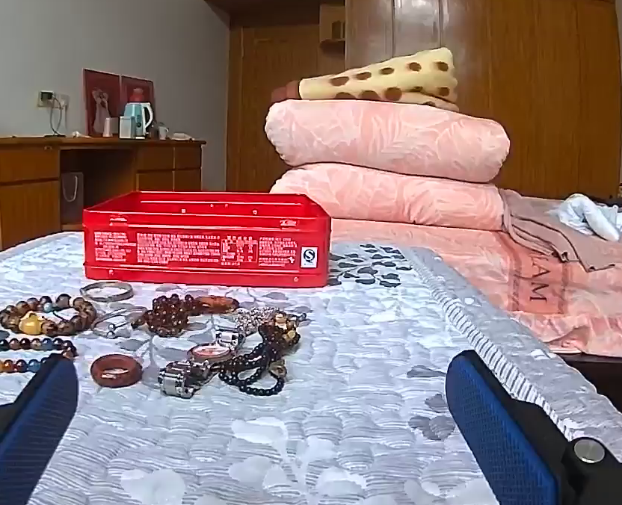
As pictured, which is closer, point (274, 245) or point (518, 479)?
point (518, 479)

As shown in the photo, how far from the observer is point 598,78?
9.777ft

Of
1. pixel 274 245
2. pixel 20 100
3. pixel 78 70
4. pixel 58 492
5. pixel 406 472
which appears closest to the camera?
pixel 58 492

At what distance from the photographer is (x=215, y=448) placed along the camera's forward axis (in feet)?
0.615

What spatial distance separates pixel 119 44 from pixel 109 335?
3104mm

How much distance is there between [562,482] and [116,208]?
54.5cm

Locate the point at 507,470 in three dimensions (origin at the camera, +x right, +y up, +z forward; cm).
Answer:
(3.9, -4.3, 7.7)

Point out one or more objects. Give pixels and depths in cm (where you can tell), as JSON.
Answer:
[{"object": "watch", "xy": [196, 373], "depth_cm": 25.0}, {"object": "brown ring", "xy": [114, 370]}, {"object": "quilt", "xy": [262, 500], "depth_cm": 15.5}, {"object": "red tin", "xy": [206, 250], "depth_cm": 42.5}]

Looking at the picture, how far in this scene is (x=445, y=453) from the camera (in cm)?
18.9

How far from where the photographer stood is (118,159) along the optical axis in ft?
7.948

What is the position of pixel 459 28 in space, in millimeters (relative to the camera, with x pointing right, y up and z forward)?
(1224, 1745, 3219)

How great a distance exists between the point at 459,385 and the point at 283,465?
0.344 ft

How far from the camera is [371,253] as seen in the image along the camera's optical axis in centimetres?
60.3

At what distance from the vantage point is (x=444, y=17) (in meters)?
3.228

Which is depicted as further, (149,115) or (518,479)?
(149,115)

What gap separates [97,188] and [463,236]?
214.0 cm

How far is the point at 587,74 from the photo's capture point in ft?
9.848

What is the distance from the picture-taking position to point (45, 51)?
83.74 inches
